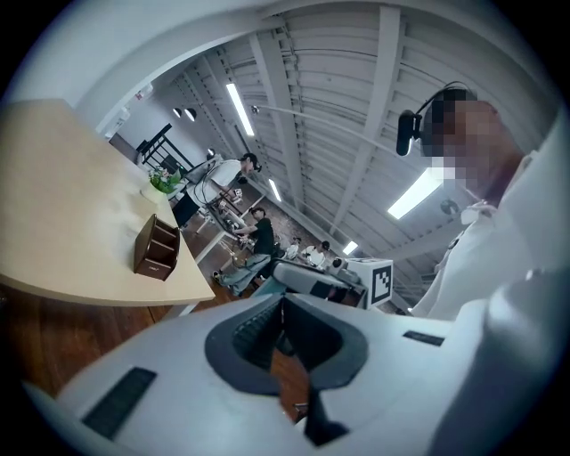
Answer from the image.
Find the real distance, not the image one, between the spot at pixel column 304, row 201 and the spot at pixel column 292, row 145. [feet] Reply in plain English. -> A string stretched from the spot at pixel column 304, row 201 to the spot at pixel column 292, row 145 would measure 6.9ft.
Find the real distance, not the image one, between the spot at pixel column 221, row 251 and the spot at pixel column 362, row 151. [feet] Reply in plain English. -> A string stretched from the spot at pixel column 221, row 251 to the spot at pixel column 362, row 151 would measure 9.7ft.
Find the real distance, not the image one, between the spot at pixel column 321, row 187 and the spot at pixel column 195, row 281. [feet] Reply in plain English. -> A string stretched from the spot at pixel column 321, row 187 to the spot at pixel column 195, row 281 would measure 10.4ft.
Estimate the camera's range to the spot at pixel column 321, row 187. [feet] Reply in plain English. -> Looking through the camera, the spot at pixel column 321, row 187 is about 10.2ft away.
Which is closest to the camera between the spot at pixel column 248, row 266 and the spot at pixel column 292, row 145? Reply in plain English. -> Checking the spot at pixel column 248, row 266 against the spot at pixel column 292, row 145, the one with less depth is the spot at pixel column 248, row 266.
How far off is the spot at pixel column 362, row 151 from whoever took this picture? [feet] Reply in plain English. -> The spot at pixel column 362, row 151 sits 4.4ft from the camera.
